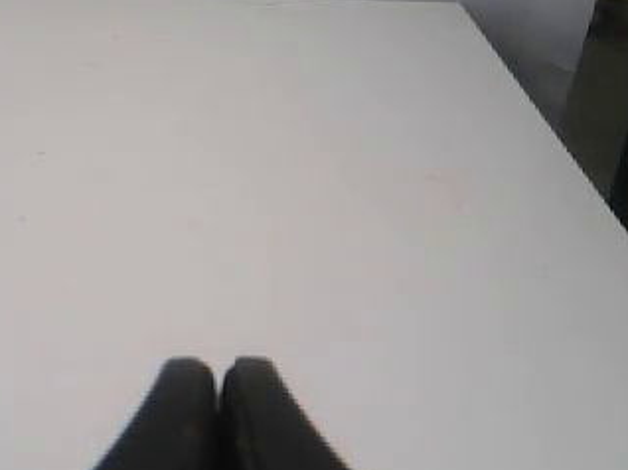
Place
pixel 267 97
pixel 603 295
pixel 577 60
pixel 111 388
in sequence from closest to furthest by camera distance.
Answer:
pixel 111 388, pixel 603 295, pixel 267 97, pixel 577 60

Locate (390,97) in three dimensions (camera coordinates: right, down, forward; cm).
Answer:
(4.7, -8.6, 62.0)

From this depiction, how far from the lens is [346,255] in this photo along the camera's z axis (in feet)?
1.542

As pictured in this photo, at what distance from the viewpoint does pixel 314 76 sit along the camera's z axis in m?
0.632

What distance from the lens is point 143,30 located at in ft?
2.156

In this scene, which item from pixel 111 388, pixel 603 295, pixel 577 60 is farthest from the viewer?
pixel 577 60

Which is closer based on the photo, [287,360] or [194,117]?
[287,360]

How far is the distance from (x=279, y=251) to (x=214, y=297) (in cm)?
4.9

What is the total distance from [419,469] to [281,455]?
284 millimetres

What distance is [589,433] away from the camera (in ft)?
1.301

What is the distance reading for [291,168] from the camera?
53.0 cm

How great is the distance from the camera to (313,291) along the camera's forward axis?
444 mm

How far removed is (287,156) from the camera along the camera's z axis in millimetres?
542

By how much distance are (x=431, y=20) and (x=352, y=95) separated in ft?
0.501

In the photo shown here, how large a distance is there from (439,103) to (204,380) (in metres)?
0.527

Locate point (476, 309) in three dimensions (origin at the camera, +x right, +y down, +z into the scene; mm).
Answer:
(73, 33, 452)

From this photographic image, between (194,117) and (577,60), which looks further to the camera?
(577,60)

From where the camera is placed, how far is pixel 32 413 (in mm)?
356

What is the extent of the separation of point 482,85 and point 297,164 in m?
0.177

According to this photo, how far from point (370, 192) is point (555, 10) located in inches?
13.24

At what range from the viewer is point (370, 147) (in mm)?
563

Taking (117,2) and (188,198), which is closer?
(188,198)

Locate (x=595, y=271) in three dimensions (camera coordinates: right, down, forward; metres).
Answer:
(0.135, 0.017, 0.493)
